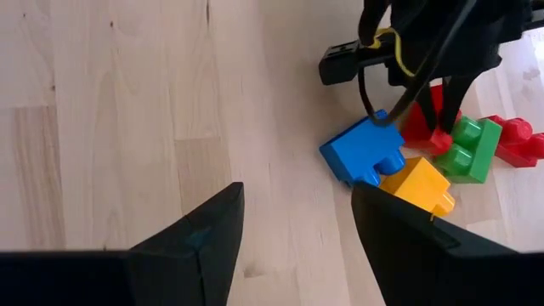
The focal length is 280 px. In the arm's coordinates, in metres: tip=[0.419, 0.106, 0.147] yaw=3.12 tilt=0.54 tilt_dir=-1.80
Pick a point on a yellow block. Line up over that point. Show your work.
Yellow block: at (418, 184)
Where the gripper would land: (262, 200)
Error right in the picture ≈ 0.140 m
Error up in the picture ≈ 0.014 m
Picture right, in the arm's axes = (cos(yaw), sin(yaw)) = (cos(3.12), sin(3.12)) = (-1.000, 0.022)
Picture up, in the arm's axes = (-sin(yaw), cos(yaw)) = (-0.022, -1.000)
Move = error right · picture right + error up · picture up = 0.140 · (-1.000, 0.022) + 0.014 · (-0.022, -1.000) = (-0.140, -0.011) m
Goal = tip + move = (0.419, 0.106) + (-0.140, -0.011) = (0.279, 0.095) m
Distance to move = √((-0.140)² + (-0.011)²) = 0.140 m
Lined up before moving (within 0.02 m)? 0.140 ≥ 0.02, so no
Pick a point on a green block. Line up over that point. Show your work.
Green block: at (463, 162)
Where the gripper would land: (262, 200)
Error right in the picture ≈ 0.190 m
Error up in the picture ≈ 0.035 m
Picture right, in the arm's axes = (cos(yaw), sin(yaw)) = (cos(3.12), sin(3.12)) = (-1.000, 0.022)
Picture up, in the arm's axes = (-sin(yaw), cos(yaw)) = (-0.022, -1.000)
Move = error right · picture right + error up · picture up = 0.190 · (-1.000, 0.022) + 0.035 · (-0.022, -1.000) = (-0.191, -0.031) m
Goal = tip + move = (0.419, 0.106) + (-0.191, -0.031) = (0.228, 0.075) m
Distance to move = √((-0.191)² + (-0.031)²) = 0.193 m
Lined up before moving (within 0.02 m)? 0.193 ≥ 0.02, so no
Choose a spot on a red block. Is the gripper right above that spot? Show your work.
Red block: at (520, 149)
Where the gripper would land: (262, 200)
Error right in the picture ≈ 0.263 m
Error up in the picture ≈ 0.052 m
Picture right, in the arm's axes = (cos(yaw), sin(yaw)) = (cos(3.12), sin(3.12)) = (-1.000, 0.022)
Picture up, in the arm's axes = (-sin(yaw), cos(yaw)) = (-0.022, -1.000)
Move = error right · picture right + error up · picture up = 0.263 · (-1.000, 0.022) + 0.052 · (-0.022, -1.000) = (-0.264, -0.046) m
Goal = tip + move = (0.419, 0.106) + (-0.264, -0.046) = (0.155, 0.060) m
Distance to move = √((-0.264)² + (-0.046)²) = 0.268 m
Lined up (within 0.02 m)? 0.268 ≥ 0.02, so no
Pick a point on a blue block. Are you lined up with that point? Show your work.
Blue block: at (361, 154)
Where the gripper would land: (262, 200)
Error right in the picture ≈ 0.084 m
Error up in the picture ≈ 0.040 m
Picture right, in the arm's axes = (cos(yaw), sin(yaw)) = (cos(3.12), sin(3.12)) = (-1.000, 0.022)
Picture up, in the arm's axes = (-sin(yaw), cos(yaw)) = (-0.022, -1.000)
Move = error right · picture right + error up · picture up = 0.084 · (-1.000, 0.022) + 0.040 · (-0.022, -1.000) = (-0.085, -0.038) m
Goal = tip + move = (0.419, 0.106) + (-0.085, -0.038) = (0.334, 0.068) m
Distance to move = √((-0.085)² + (-0.038)²) = 0.093 m
Lined up (within 0.02 m)? 0.093 ≥ 0.02, so no
